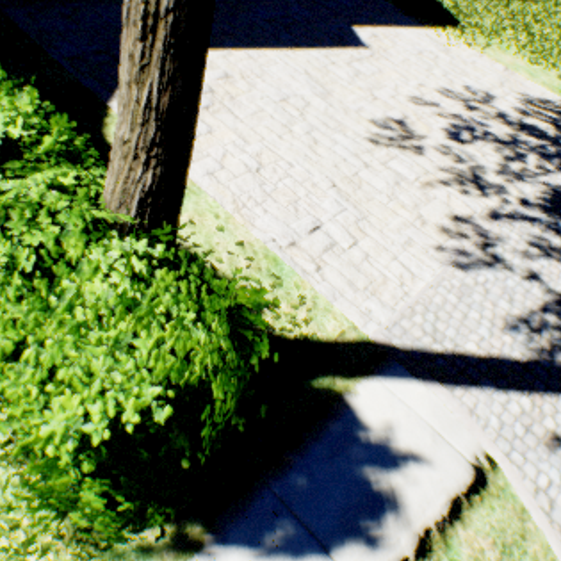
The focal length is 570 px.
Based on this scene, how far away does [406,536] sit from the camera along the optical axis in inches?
209

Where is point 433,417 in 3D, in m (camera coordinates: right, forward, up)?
(1.51, 6.19, -1.32)

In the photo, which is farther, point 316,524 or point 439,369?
point 439,369

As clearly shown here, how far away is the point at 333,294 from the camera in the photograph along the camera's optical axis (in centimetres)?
703

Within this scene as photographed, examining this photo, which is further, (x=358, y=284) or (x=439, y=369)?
(x=358, y=284)

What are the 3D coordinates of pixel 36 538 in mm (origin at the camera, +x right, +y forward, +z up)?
(-1834, 4475, -1876)

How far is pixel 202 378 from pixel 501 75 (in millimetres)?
12700

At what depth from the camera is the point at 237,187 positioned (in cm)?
782

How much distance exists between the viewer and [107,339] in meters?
3.21

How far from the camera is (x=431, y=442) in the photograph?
19.6 ft

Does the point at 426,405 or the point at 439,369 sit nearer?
the point at 426,405

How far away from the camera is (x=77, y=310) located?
330 centimetres

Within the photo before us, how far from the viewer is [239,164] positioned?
8.18 meters

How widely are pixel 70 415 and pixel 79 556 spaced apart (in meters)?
1.99

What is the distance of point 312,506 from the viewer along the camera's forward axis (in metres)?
5.20

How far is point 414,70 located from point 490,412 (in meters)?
8.32

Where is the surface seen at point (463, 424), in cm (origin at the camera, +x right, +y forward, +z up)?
(182, 625, -139)

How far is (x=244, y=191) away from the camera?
25.6 feet

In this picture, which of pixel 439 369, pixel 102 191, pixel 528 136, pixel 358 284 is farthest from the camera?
pixel 528 136

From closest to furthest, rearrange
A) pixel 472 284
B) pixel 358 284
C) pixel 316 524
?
1. pixel 316 524
2. pixel 358 284
3. pixel 472 284

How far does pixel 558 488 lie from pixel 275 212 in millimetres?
4282

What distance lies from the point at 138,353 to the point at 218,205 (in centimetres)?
457

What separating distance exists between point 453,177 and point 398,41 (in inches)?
208
